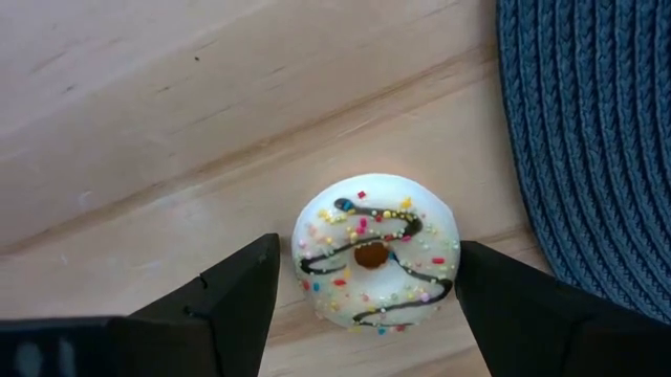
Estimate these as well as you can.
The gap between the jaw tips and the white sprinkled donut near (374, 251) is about 0.011 metres.
